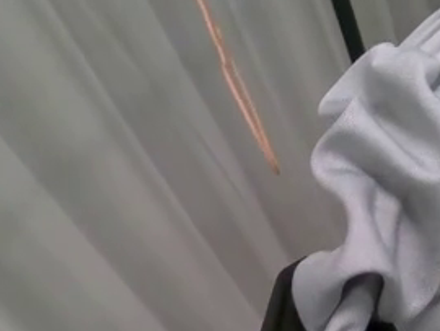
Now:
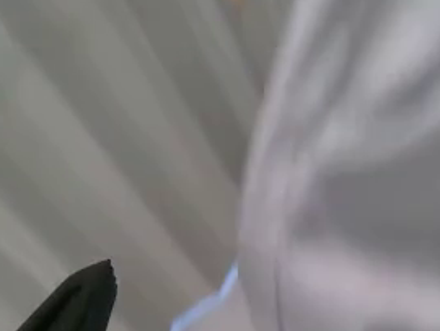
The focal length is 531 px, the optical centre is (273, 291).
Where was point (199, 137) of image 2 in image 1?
[205, 251]
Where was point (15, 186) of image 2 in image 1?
[27, 310]
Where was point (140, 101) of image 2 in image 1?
[149, 222]
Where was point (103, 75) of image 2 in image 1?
[113, 200]
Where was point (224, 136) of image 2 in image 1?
[229, 247]
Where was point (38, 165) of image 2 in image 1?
[50, 288]
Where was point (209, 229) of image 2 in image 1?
out of view
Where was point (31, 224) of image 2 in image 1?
out of view
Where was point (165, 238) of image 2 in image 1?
out of view
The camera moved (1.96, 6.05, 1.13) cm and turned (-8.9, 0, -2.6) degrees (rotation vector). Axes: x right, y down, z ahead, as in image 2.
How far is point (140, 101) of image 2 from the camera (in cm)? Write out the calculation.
Match in image 1: (149, 222)
Lens distortion: small
Without the rotation = (149, 222) rotated by (8.9, 0, 2.6) degrees = (150, 130)
Disparity in y = 130 − 101 = 29 px
Pixels from centre = 130 − 291 = -161 px
Depth = (focal length × move down − pixels from centre × move ahead) ÷ disparity = (531 × 6.05 − (-161) × 1.13) ÷ 29 = (3212.55 − (-181.93)) ÷ 29 = 3394.48 ÷ 29 = 117.1 cm
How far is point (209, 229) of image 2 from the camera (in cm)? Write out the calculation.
Match in image 1: out of view, so can't triangulate
Estimated depth ≈ 142.7 cm
